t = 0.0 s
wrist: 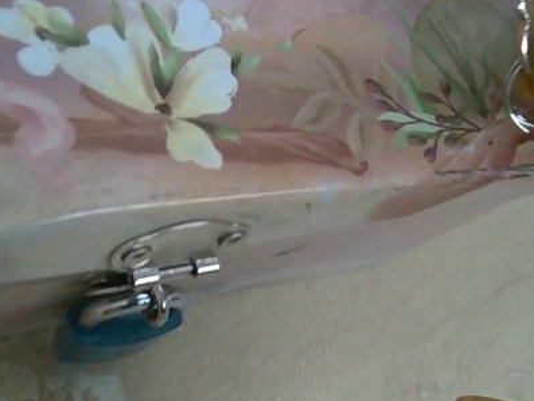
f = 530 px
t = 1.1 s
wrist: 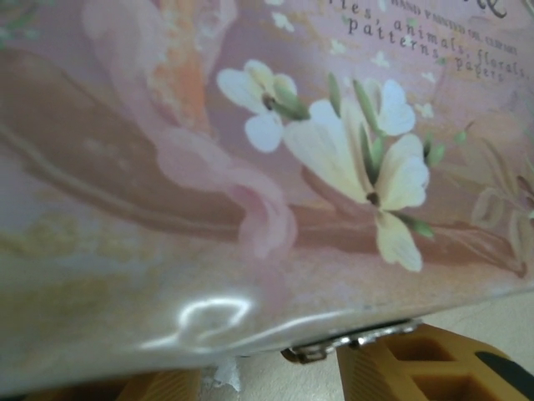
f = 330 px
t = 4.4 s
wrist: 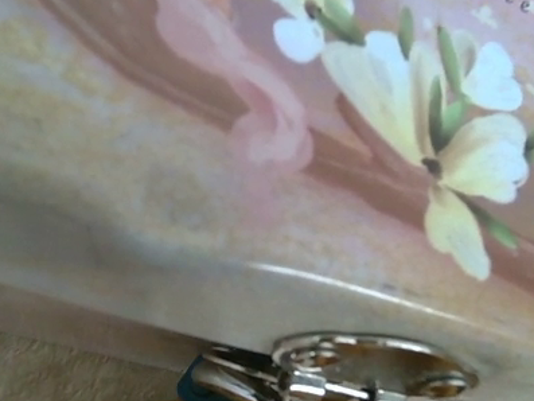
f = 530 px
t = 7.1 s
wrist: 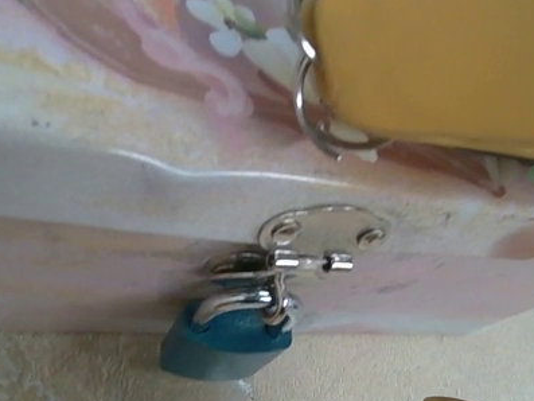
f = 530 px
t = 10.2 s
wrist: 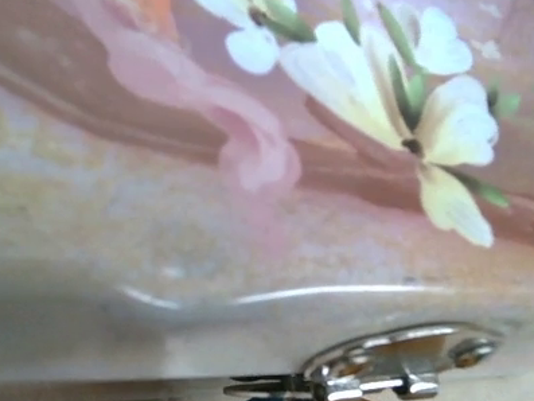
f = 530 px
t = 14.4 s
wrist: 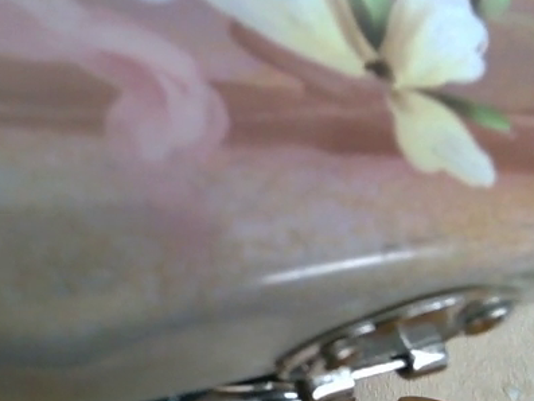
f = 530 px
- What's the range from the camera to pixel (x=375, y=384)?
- 123 mm
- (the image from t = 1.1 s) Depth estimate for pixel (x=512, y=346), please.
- 185 mm
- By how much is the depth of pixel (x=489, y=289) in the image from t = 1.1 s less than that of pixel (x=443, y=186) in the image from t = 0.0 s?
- 50 mm
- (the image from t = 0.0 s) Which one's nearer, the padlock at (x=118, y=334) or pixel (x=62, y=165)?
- pixel (x=62, y=165)
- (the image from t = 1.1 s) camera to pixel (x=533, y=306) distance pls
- 205 mm
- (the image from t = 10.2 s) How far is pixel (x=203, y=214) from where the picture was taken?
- 39 mm
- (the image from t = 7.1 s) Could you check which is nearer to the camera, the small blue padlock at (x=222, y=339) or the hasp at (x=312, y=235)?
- the hasp
